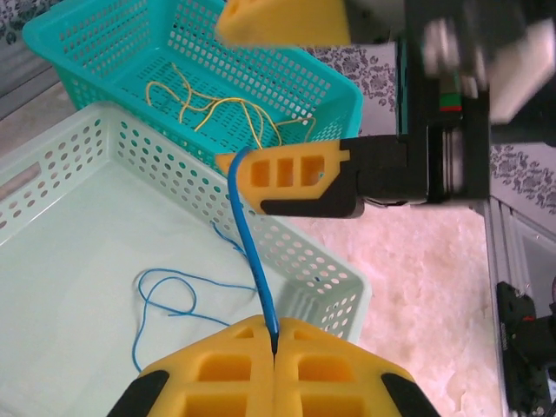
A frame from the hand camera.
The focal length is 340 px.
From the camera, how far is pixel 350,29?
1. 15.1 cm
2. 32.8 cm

1

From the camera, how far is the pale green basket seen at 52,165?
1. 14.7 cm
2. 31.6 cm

2

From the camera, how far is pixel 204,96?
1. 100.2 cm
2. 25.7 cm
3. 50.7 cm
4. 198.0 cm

3

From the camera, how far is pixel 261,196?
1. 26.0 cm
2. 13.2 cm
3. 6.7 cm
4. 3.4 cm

2

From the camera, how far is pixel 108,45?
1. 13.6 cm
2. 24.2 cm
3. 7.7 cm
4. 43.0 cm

4

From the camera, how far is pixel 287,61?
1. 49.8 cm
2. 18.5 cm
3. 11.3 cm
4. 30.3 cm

1

